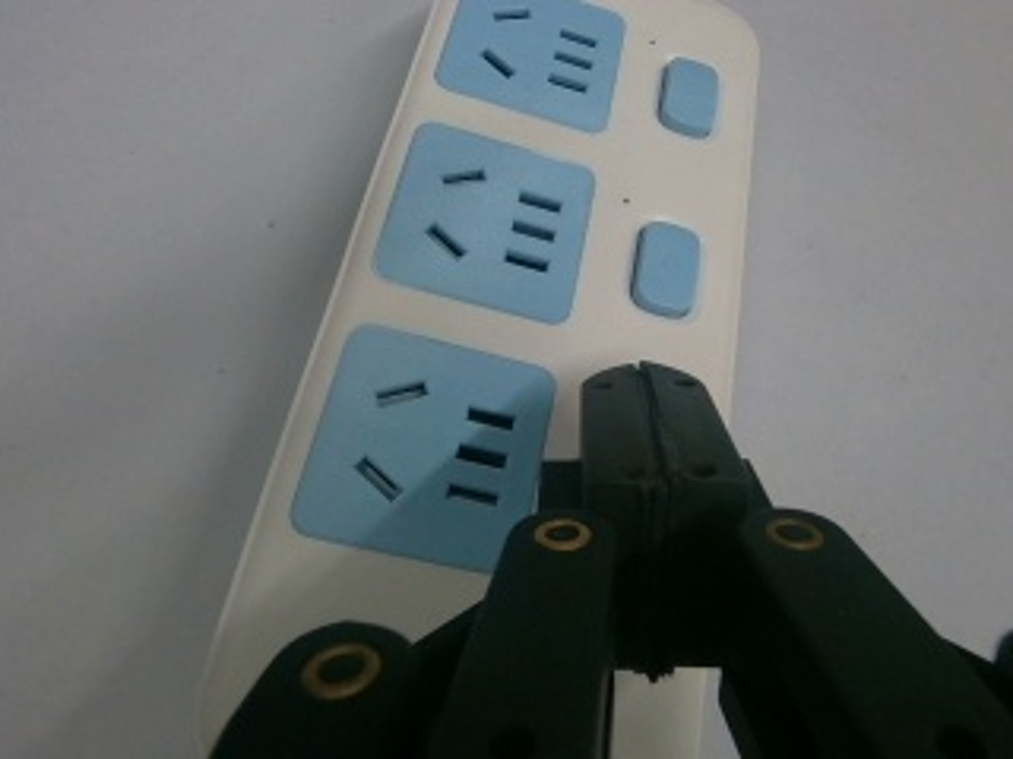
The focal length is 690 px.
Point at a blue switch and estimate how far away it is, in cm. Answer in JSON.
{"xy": [688, 109], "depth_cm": 14.0}
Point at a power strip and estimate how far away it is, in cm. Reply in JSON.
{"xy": [542, 267], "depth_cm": 12.4}
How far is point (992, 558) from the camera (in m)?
0.157
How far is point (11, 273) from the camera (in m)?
0.130
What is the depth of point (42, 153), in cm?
13.9
